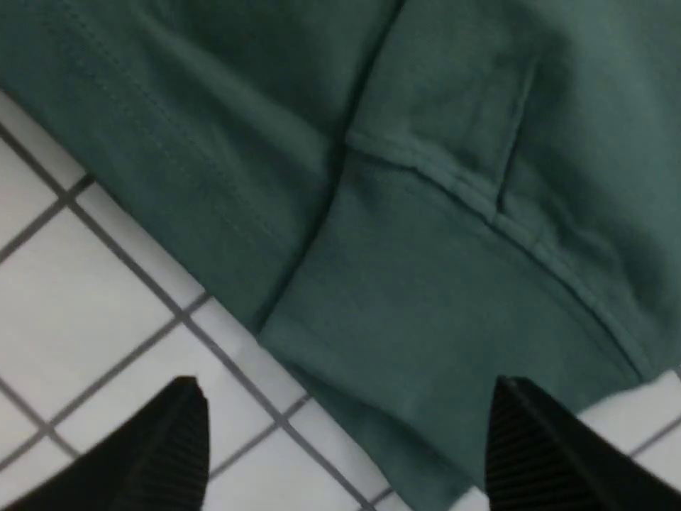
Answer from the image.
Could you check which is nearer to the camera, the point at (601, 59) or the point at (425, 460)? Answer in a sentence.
That would be the point at (601, 59).
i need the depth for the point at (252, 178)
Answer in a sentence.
It's roughly 15.7 cm from the lens.
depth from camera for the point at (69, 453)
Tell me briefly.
Somewhere near 17.4 cm.
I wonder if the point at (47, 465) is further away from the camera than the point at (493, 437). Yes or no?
yes
